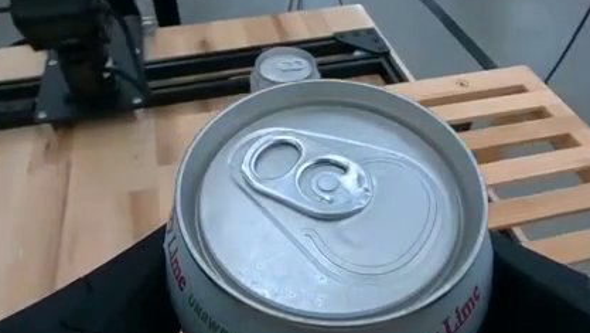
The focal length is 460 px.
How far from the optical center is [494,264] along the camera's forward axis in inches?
3.40

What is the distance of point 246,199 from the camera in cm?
7.9

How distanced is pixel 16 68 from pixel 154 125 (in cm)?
24.3

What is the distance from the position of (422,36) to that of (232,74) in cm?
191.1

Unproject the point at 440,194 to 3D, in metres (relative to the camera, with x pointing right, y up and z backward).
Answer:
(0.025, -0.005, -0.081)

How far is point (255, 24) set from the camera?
697 millimetres

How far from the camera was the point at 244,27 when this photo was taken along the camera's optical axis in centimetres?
69.0

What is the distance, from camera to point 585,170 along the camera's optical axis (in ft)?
0.902

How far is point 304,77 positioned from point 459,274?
0.353 meters

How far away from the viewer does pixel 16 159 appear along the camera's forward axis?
50.0cm

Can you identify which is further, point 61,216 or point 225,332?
point 61,216

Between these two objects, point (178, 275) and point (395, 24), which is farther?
point (395, 24)

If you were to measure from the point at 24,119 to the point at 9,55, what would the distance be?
0.168 meters

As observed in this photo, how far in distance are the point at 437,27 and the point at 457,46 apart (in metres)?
0.185

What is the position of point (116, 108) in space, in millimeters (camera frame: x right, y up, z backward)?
(-211, 68, -533)

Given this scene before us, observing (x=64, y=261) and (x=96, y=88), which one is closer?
(x=64, y=261)

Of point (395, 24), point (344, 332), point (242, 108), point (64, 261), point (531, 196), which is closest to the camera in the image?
point (344, 332)

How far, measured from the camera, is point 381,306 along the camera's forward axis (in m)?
0.067

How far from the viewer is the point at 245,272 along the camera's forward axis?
70 millimetres

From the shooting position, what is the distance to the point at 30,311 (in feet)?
0.206

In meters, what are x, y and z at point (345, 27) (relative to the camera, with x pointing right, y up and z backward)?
(0.075, 0.207, -0.683)

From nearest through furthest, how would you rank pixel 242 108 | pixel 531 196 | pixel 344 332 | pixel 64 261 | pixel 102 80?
pixel 344 332, pixel 242 108, pixel 531 196, pixel 64 261, pixel 102 80

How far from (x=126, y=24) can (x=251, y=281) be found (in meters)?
0.609
